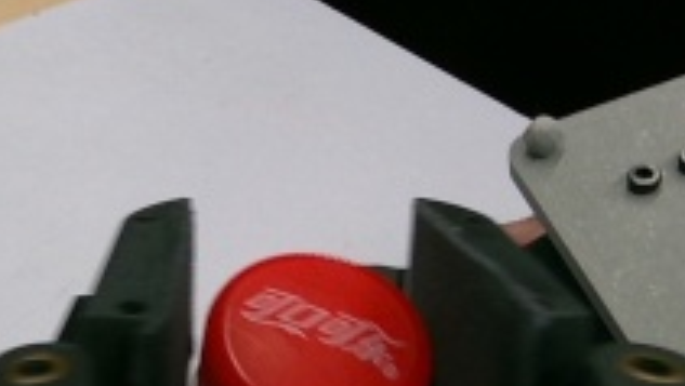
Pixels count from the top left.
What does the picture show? A red bottle cap with white lettering sits between two dark gripper jaws, with a white surface behind it and a grey plate to the right.
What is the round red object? A bottle cap
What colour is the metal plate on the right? The plate is grey.
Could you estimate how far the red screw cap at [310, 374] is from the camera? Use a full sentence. The depth of the red screw cap at [310, 374] is 89 mm.
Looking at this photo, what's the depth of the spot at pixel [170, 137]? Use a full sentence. The range from the camera to the spot at pixel [170, 137] is 436 mm.
